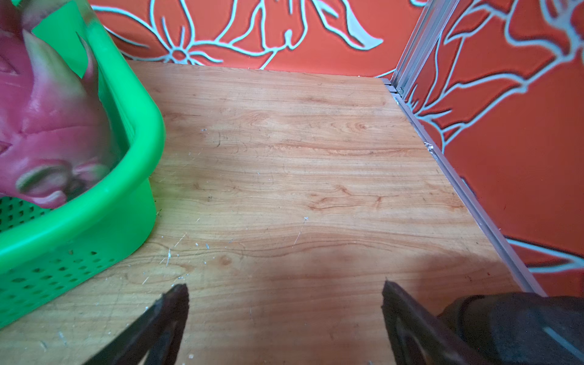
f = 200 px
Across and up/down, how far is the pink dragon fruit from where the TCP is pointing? To center the pink dragon fruit on the tool axis, the gripper moves 16.5 centimeters to the left and 3.6 centimeters up.
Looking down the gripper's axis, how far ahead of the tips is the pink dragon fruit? Measured along the approach axis, the fingertips are short of the pink dragon fruit by 7.4 centimeters.
